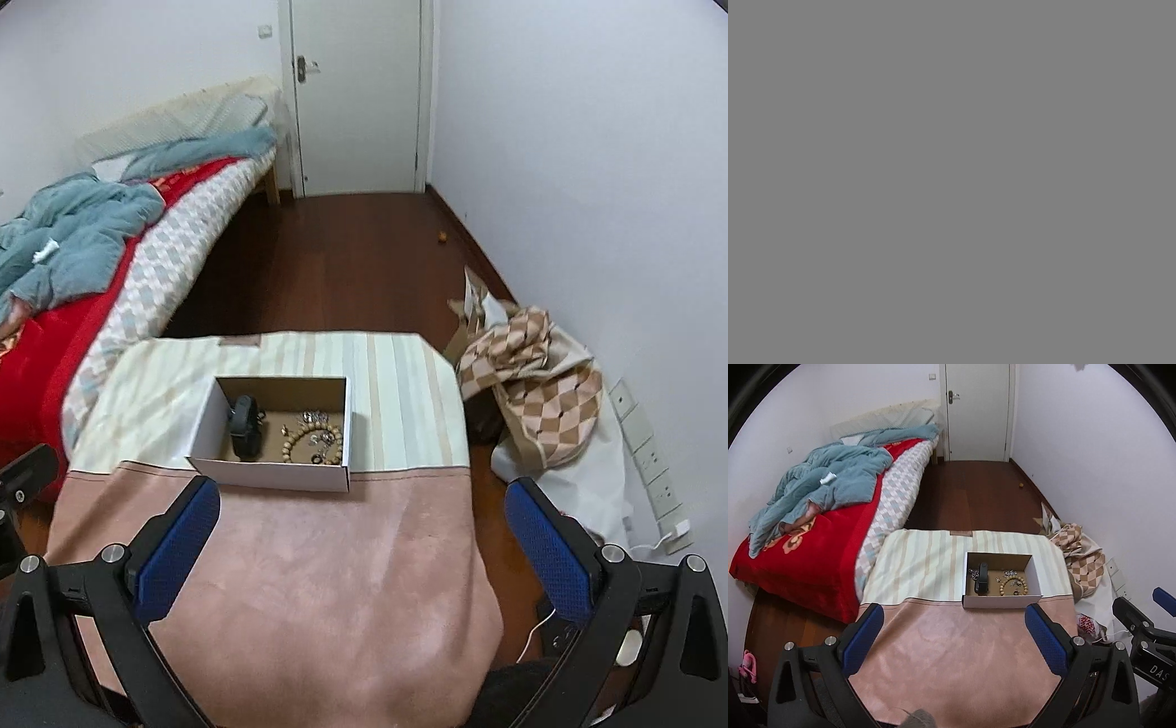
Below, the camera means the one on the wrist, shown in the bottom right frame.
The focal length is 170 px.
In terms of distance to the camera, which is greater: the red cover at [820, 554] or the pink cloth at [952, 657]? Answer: the red cover
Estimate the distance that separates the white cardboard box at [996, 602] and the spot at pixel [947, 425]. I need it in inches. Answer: about 87.7in
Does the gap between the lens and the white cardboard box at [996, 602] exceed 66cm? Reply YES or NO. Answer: NO
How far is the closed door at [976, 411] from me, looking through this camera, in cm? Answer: about 158.3cm
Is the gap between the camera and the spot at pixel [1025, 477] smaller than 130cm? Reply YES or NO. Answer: NO
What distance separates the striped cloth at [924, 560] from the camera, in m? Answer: about 0.487m
